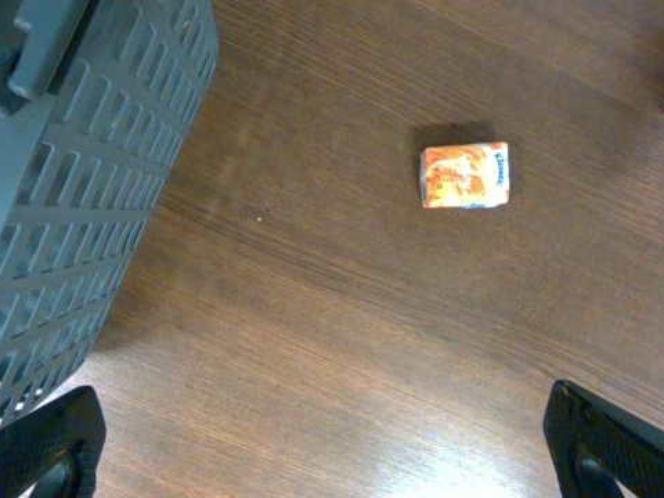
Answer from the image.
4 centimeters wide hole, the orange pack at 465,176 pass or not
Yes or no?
no
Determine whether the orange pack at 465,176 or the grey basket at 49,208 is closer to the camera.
the grey basket
